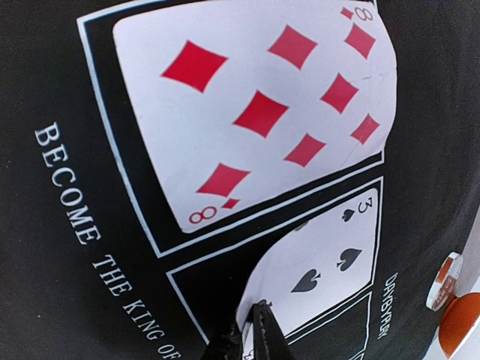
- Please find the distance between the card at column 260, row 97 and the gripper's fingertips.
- Distance from the fingertips to the card at column 260, row 97: 0.081 m.
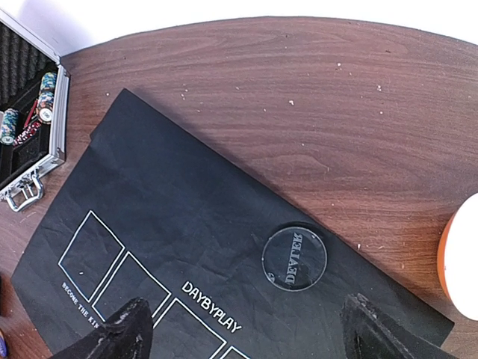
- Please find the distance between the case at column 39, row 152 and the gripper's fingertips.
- Distance from the fingertips to the case: 0.418 m.
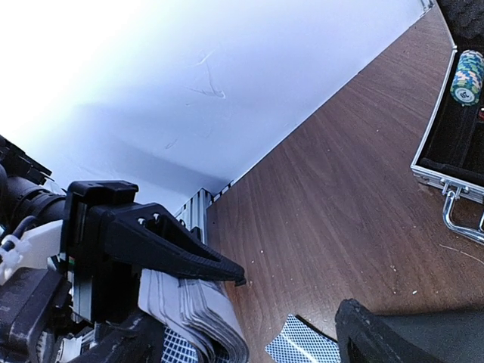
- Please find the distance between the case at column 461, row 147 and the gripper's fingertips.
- Distance from the fingertips to the case: 0.283 m.
